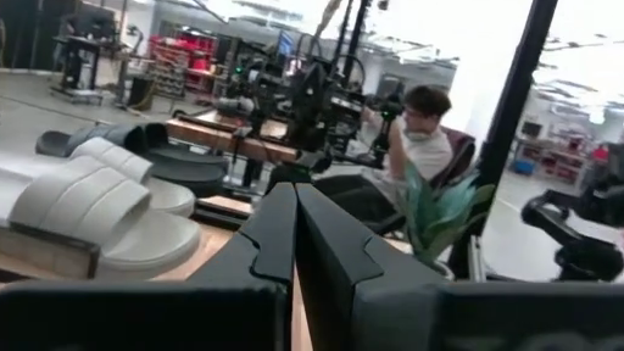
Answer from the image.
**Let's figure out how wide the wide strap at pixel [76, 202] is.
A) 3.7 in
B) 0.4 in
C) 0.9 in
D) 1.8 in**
A)

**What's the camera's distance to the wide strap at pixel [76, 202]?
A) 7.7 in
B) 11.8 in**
B)

